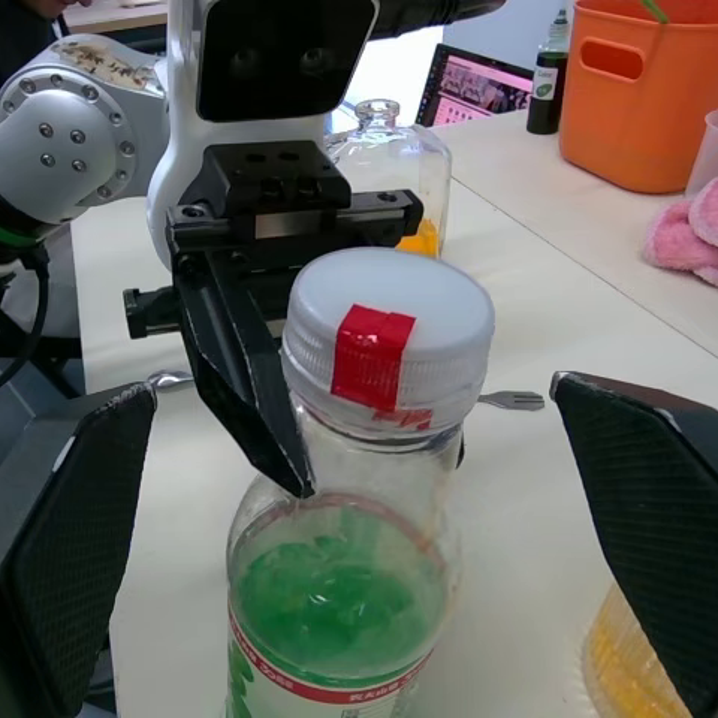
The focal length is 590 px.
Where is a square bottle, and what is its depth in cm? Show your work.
Pixel: (382, 148)
Opposite edges: (357, 119), (444, 224)
Apparent size = √((444 − 357)² + (224 − 119)²) = 136 px
Real size ≈ 9.2 cm
Depth = focal length × real size / apparent size = 590 × 9.2 / 136 = 39.9 cm
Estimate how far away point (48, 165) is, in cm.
23.4
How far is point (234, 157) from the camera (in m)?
0.173
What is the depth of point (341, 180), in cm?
17.7
